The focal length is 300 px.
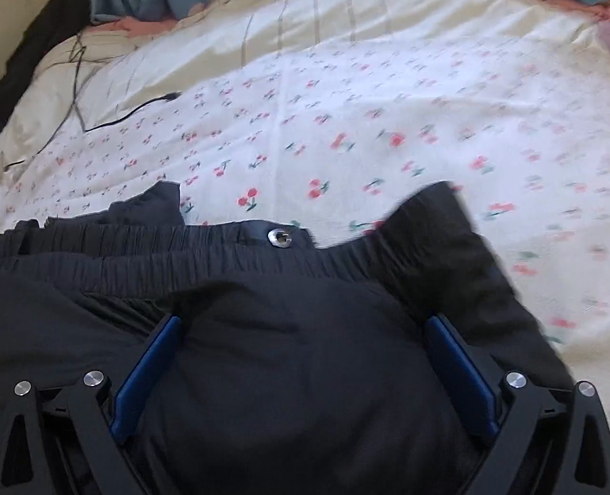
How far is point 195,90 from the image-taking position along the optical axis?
1.044ft

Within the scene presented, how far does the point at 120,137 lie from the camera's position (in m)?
0.303

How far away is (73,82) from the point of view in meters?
0.399

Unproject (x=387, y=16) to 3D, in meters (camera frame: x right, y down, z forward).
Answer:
(0.116, -0.321, 0.305)

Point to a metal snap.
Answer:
(279, 237)

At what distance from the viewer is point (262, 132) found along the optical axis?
0.233 m

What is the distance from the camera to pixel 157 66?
36.9cm

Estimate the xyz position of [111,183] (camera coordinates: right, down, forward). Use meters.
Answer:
(-0.199, -0.063, 0.249)

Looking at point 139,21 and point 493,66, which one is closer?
point 493,66

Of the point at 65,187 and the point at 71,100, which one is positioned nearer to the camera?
the point at 65,187

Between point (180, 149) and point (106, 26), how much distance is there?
652 millimetres

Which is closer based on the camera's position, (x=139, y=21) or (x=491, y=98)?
(x=491, y=98)

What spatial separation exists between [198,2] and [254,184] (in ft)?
2.191

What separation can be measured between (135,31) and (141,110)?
413 mm

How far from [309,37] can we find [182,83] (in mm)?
185

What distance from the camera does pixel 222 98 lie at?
284mm

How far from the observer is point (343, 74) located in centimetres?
25.6

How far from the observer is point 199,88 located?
31.6 centimetres
